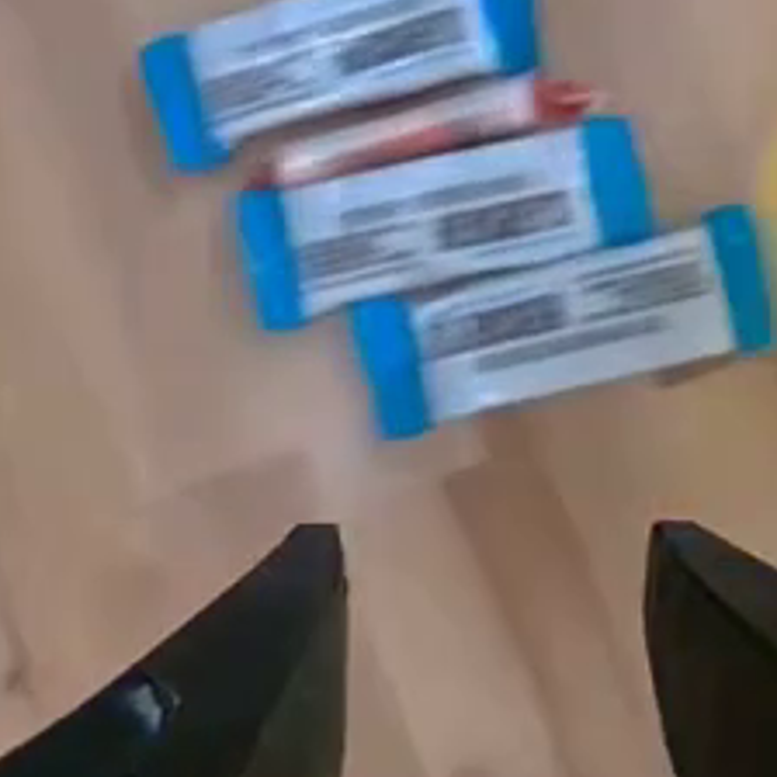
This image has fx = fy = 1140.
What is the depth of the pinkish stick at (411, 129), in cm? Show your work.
True span ≈ 7.8 cm
Endpoints: (265, 164), (589, 88)
Span in pixels = √((589 − 265)² + (164 − 88)²) = 333 px
Distance = focal length × true span / span in pixels = 1140 × 7.8 / 333 = 26.7 cm
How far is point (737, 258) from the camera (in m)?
0.256
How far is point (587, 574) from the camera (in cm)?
26.9
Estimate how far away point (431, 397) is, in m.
0.263
